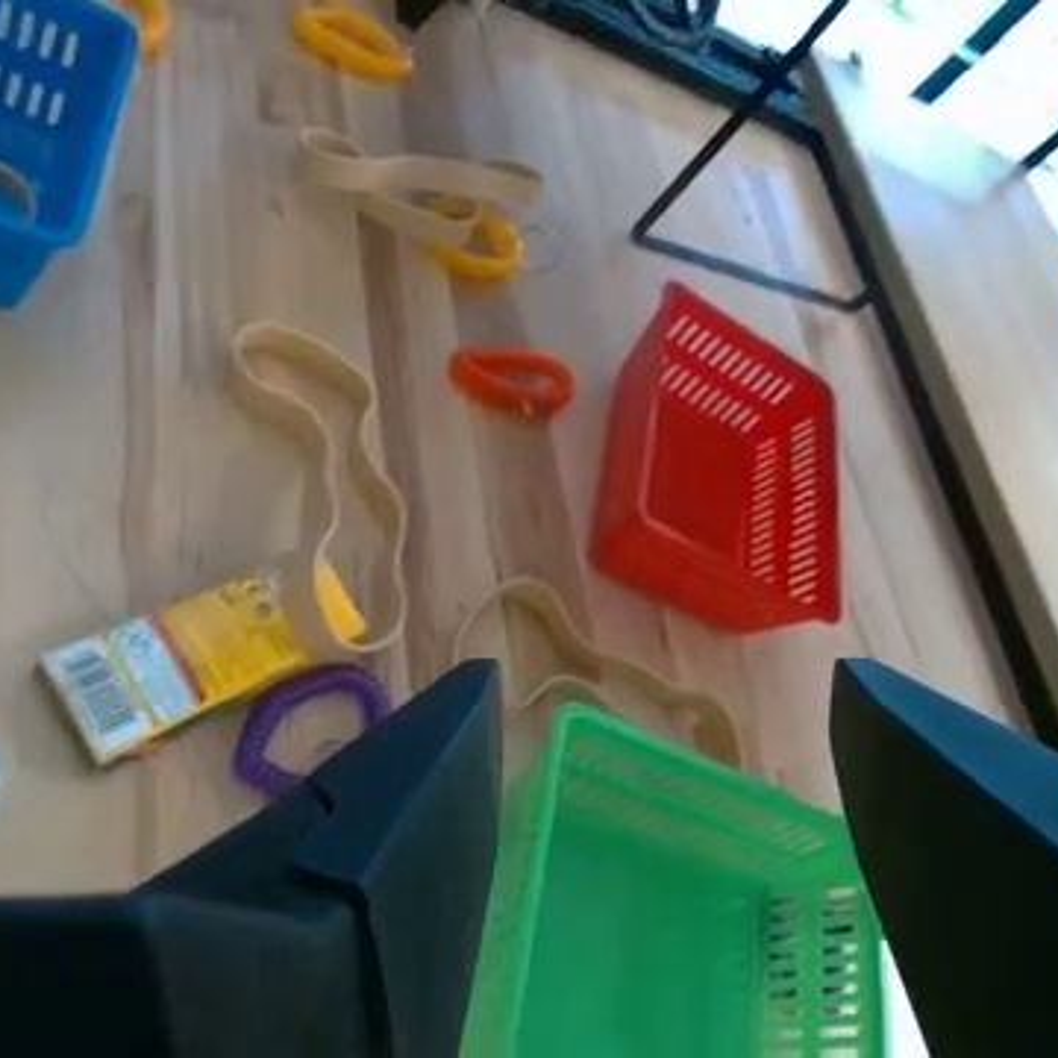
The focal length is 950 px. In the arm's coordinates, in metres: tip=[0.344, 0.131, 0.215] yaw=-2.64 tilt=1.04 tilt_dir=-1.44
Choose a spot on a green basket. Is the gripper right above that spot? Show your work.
Green basket: at (662, 880)
Where the gripper would land: (218, 962)
Gap right in the image ~ 0.162 m
Gap up in the image ~ 0.044 m
Image right, in the arm's axes = (cos(yaw), sin(yaw)) = (cos(-2.64), sin(-2.64)) = (-0.877, -0.481)
Image up, in the arm's axes = (-sin(yaw), cos(yaw)) = (0.481, -0.877)
Move = gap right * image right + gap up * image up = 0.162 * (-0.877, -0.481) + 0.044 * (0.481, -0.877) = (-0.121, -0.117) m
New position = tip + move = (0.344, 0.131) + (-0.121, -0.117) = (0.223, 0.014) m
Distance to move = sqrt((-0.121)**2 + (-0.117)**2) = 0.168 m
Lined up (within 0.02 m)? 0.168 >= 0.02, so no
